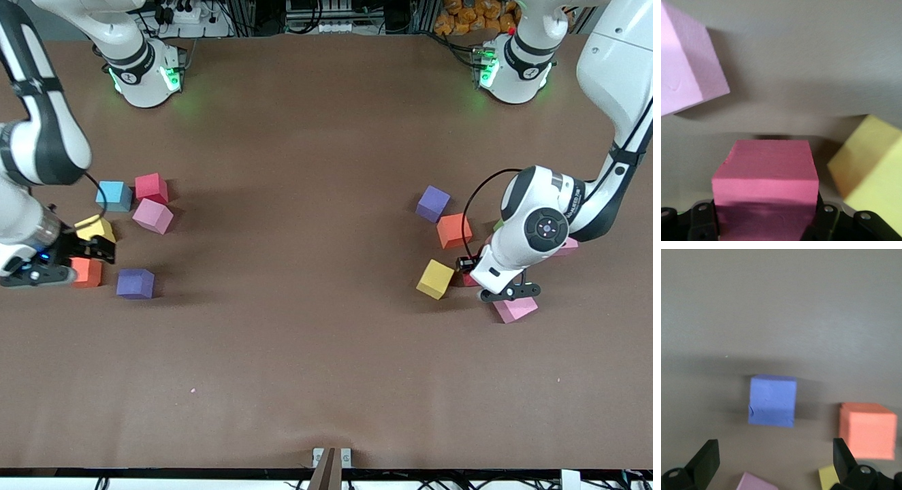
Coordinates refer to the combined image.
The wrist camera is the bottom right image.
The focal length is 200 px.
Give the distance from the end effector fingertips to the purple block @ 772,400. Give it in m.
0.090 m
